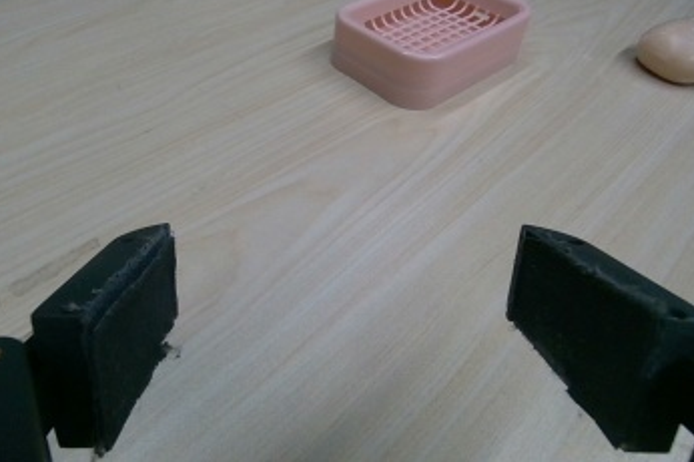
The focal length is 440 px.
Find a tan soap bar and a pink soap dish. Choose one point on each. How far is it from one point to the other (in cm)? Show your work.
Tan soap bar: at (684, 47), depth ≈ 28.2 cm
Pink soap dish: at (430, 35), depth ≈ 30.1 cm
Offset in the image plane ≈ 16.2 cm
Depth offset = 30.1 - 28.2 = 1.9 cm
Total distance = √(offset in the image plane² + depth offset²) = √(16.2² + 1.9²) = 16.3 cm
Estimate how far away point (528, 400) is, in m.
0.159
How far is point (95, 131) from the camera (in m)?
0.251
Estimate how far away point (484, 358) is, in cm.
16.9
